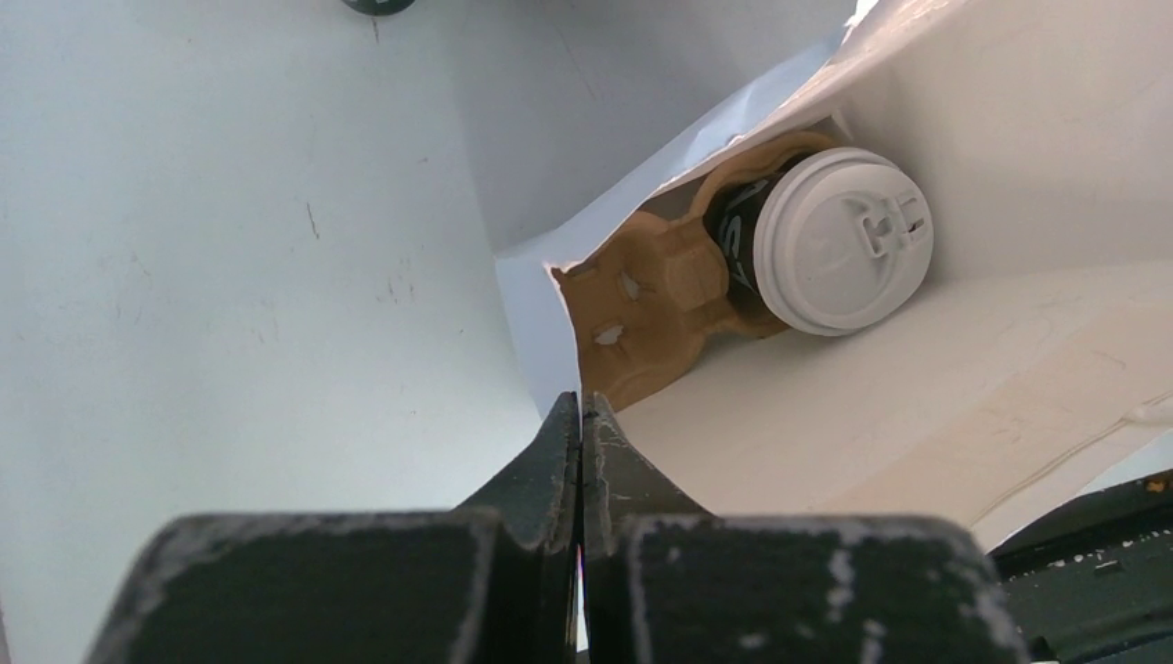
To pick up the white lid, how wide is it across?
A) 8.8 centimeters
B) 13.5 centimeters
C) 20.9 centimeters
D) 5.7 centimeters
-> A
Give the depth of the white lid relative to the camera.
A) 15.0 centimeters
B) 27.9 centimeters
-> B
